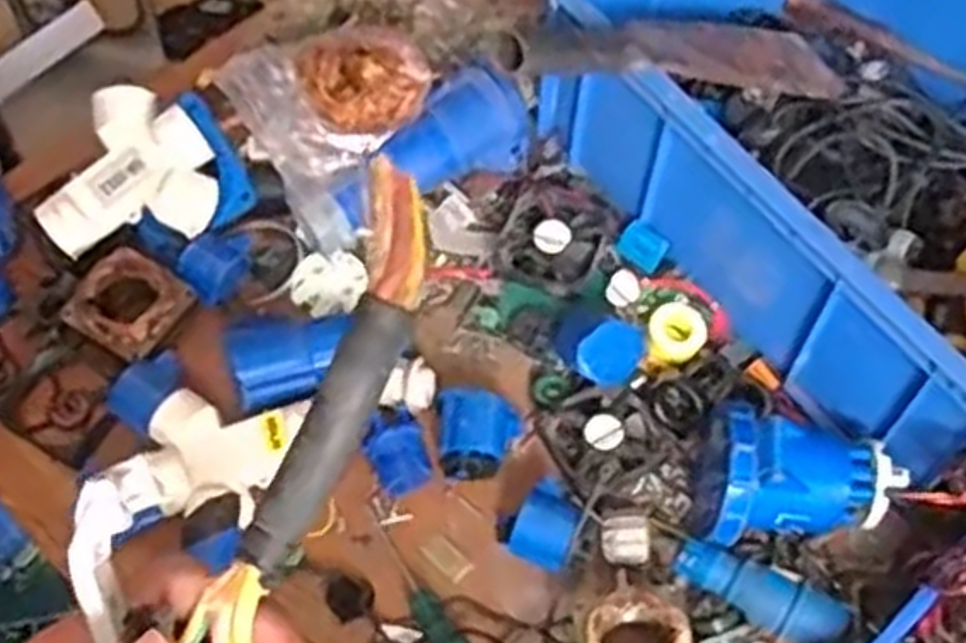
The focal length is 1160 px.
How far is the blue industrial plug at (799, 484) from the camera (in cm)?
86.5
